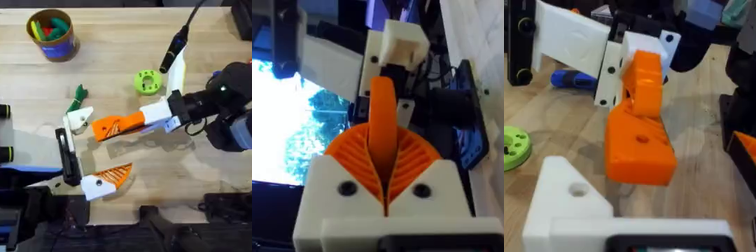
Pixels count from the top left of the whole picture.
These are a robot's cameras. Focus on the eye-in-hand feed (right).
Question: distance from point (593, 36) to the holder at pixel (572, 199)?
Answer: Just about 196 millimetres.

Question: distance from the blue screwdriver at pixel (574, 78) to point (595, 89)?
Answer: Just about 279 millimetres.

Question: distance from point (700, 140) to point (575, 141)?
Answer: Just about 219 millimetres.

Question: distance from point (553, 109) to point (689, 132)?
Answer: Just about 262 millimetres.

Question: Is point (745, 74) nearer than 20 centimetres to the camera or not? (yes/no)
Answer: no

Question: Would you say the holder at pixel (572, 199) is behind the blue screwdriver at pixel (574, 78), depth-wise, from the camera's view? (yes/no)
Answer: no

